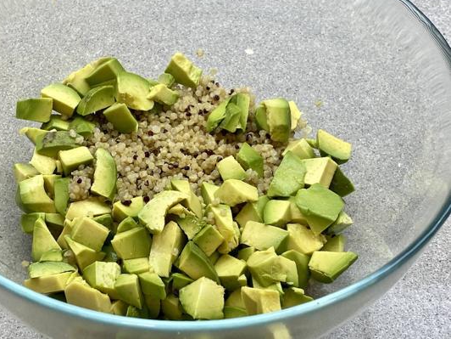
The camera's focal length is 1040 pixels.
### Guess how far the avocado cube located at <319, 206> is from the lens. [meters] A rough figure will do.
~0.48 meters

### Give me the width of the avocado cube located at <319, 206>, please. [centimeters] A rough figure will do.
~2 centimeters

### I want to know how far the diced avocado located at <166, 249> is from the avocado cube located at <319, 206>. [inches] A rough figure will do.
~3 inches

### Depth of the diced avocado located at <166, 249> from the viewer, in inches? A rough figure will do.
~18 inches

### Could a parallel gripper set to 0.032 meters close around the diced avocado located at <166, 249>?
Yes

